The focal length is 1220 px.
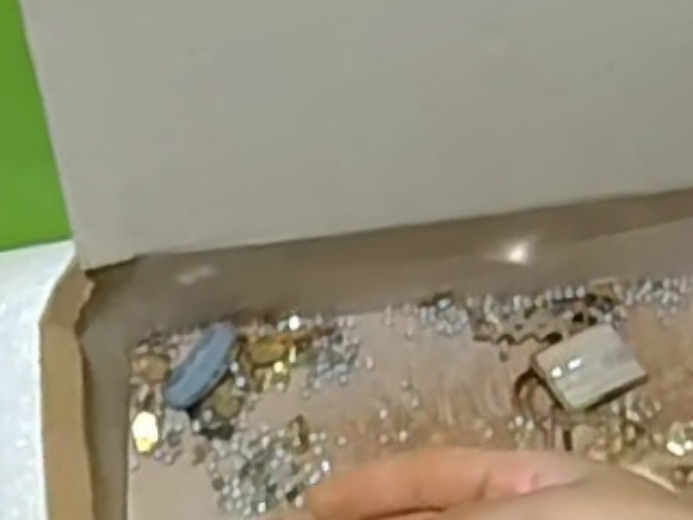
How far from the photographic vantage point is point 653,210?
56.3cm

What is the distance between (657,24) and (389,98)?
0.119m

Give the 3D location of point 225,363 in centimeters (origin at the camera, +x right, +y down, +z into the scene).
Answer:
(-5.9, 5.1, 61.2)

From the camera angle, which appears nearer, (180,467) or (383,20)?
(383,20)

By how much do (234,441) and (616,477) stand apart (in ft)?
0.941

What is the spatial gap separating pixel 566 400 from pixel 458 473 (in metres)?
0.222

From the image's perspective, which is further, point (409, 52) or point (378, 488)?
point (409, 52)

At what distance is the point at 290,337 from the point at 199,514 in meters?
0.098

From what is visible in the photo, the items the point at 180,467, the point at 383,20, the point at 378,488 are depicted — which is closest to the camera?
the point at 378,488

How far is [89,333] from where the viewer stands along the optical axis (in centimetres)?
57.2

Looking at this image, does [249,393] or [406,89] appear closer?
[406,89]

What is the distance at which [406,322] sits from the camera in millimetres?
632

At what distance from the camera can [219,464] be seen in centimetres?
58.9

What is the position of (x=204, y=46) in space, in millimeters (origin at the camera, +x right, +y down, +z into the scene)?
(-58, -88, 501)

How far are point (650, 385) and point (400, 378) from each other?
12.3cm

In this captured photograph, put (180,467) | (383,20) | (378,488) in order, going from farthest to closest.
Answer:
(180,467) > (383,20) > (378,488)

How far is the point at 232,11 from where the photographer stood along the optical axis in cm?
49.6

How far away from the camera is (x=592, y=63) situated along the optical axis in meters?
0.514

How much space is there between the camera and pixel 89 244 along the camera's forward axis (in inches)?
20.74

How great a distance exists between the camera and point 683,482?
562 millimetres

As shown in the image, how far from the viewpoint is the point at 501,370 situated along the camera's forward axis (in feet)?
1.991

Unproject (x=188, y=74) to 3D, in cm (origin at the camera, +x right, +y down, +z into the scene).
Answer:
(-6.5, -7.7, 50.5)
